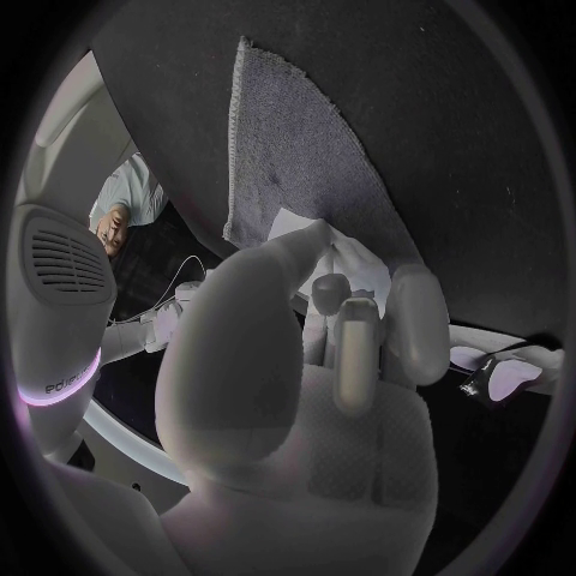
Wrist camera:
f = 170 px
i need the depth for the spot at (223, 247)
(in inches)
16.9 inches
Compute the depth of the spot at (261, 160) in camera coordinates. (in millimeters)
95 millimeters
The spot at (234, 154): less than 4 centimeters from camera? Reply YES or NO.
NO
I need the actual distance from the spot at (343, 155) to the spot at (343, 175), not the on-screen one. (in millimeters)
11 millimeters
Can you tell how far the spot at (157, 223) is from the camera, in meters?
0.947 meters
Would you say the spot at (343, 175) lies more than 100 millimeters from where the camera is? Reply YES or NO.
NO
